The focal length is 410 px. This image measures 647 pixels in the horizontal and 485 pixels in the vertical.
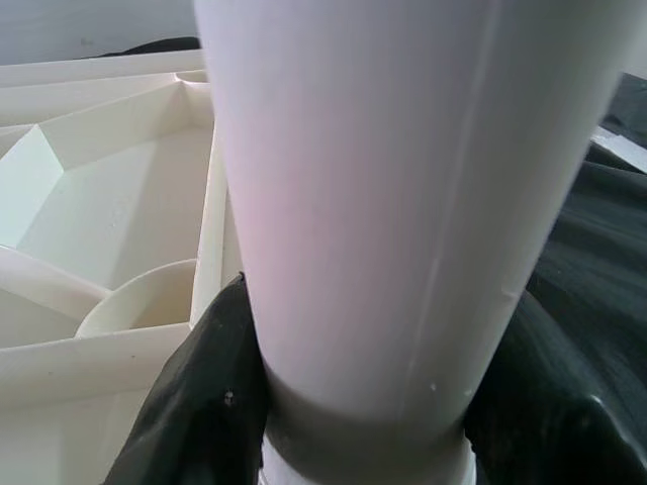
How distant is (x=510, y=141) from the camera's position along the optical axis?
0.05m

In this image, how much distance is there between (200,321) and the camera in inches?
2.73

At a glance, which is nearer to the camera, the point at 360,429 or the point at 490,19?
the point at 490,19

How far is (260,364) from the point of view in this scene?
0.208 feet

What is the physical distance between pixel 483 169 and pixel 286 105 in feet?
0.08

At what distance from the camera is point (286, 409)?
0.215 ft

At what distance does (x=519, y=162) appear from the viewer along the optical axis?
0.05 m

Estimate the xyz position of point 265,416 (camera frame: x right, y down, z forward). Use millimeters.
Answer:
(-9, 29, 66)

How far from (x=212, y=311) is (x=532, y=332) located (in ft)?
0.17

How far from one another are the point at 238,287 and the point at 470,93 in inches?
1.95

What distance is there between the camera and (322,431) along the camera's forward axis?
0.06 m

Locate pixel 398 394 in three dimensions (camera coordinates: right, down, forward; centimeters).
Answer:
(1.1, 2.2, 5.7)

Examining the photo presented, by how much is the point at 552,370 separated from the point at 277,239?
0.136ft

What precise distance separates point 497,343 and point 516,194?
0.02 m

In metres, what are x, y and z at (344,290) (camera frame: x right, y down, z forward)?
(0.003, 0.007, 0.051)

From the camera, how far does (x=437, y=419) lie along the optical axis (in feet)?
0.20

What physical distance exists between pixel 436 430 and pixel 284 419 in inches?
0.96

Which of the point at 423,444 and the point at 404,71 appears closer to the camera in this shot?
the point at 404,71

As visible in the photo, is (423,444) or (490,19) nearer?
(490,19)

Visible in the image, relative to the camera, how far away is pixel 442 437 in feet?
0.21

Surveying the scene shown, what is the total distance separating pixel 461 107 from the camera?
0.04 meters
